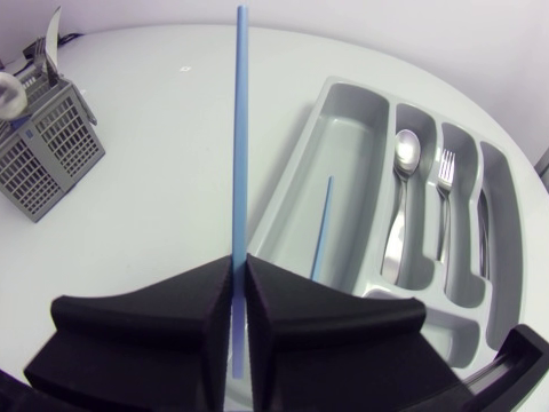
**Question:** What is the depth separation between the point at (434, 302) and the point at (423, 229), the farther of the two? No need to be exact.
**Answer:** Close to 62 mm.

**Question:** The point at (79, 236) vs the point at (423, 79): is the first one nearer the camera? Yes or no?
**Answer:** yes

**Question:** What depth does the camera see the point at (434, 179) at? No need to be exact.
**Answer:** It's 250 mm away.

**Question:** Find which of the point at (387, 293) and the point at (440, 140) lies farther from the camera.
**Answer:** It would be the point at (440, 140).

